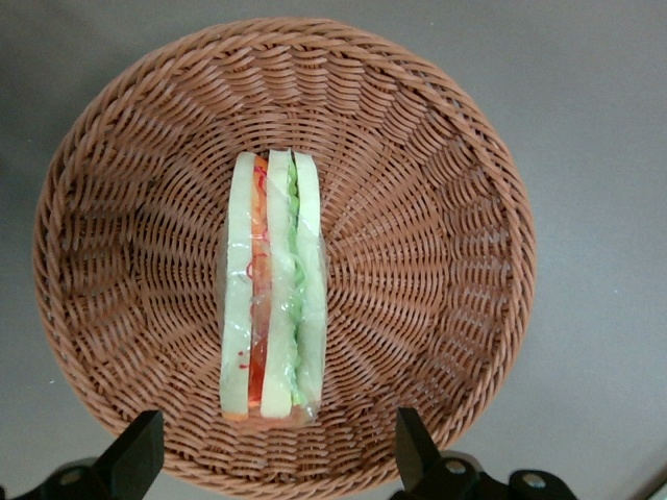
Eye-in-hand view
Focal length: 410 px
**distance camera the surface at (266, 84)
[cm]**
24.0 cm.

**How far off is the sandwich located at (273, 288) from whoever took this picture? [cm]**
19.3 cm.

**Please determine how far apart the sandwich located at (273, 288) and the surface at (444, 117) are. [cm]**
13.4 cm.

**Camera-wise, the surface at (174, 207) or the surface at (422, 86), which is closer?**
The surface at (422, 86).

**Depth estimate for the surface at (444, 117), please. [cm]**
22.6 cm.

**What's the distance from my viewpoint to the surface at (315, 173)? [cm]**
23.9 cm.

**camera to the surface at (177, 52) distance pls
[cm]**
20.9 cm.

